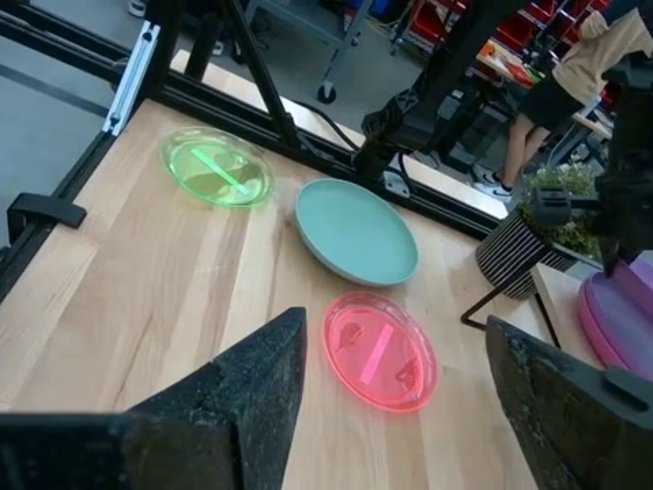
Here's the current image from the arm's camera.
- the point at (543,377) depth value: 7.7 centimeters
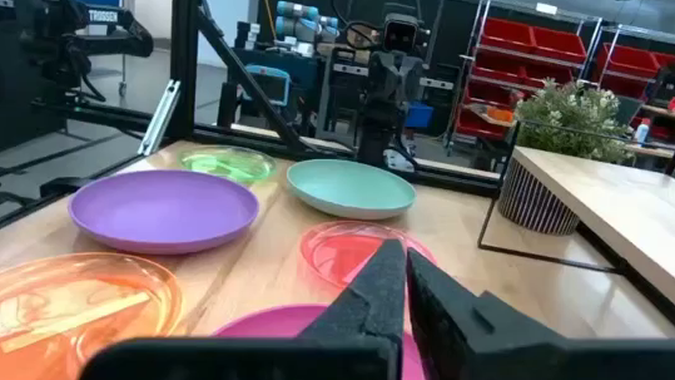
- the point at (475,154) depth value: 346.2 centimeters
